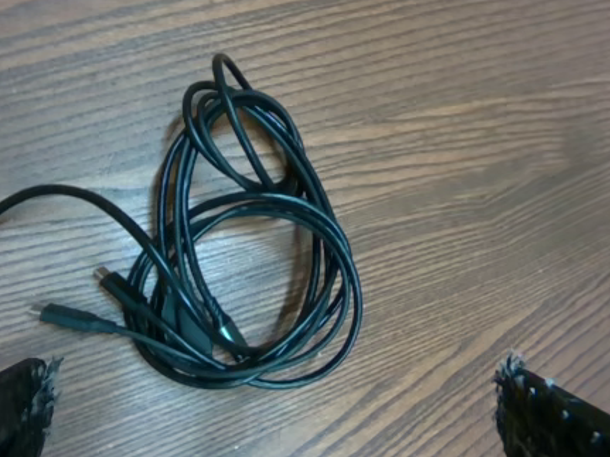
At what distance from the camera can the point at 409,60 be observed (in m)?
0.35

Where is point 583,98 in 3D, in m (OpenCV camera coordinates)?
(0.252, -0.118, 0.427)

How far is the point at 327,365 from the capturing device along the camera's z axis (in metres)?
0.24

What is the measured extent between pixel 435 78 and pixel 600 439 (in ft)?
1.08

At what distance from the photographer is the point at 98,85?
25.5 cm

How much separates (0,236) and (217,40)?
17.3cm

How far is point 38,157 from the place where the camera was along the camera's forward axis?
235 millimetres

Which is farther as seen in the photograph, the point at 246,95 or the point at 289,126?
the point at 289,126

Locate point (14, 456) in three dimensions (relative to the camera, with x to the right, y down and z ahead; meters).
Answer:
(-0.053, 0.042, 0.081)

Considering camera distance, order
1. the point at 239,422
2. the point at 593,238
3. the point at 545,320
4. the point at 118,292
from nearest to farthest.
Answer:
1. the point at 118,292
2. the point at 239,422
3. the point at 545,320
4. the point at 593,238

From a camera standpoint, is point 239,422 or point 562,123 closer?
point 239,422

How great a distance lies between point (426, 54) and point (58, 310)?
0.31 meters

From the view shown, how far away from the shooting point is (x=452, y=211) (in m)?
0.34

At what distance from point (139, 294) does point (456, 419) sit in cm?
21.6

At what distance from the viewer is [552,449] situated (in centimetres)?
8.1

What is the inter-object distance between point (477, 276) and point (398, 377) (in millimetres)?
97

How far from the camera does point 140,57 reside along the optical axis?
268mm

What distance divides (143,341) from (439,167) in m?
0.24

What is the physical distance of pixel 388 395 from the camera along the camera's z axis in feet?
0.94

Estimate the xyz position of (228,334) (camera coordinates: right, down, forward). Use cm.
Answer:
(-3.9, 5.4, 23.4)

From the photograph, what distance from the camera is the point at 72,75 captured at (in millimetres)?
250

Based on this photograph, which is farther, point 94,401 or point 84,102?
point 84,102

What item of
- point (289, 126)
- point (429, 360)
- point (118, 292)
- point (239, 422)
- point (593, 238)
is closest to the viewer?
point (118, 292)
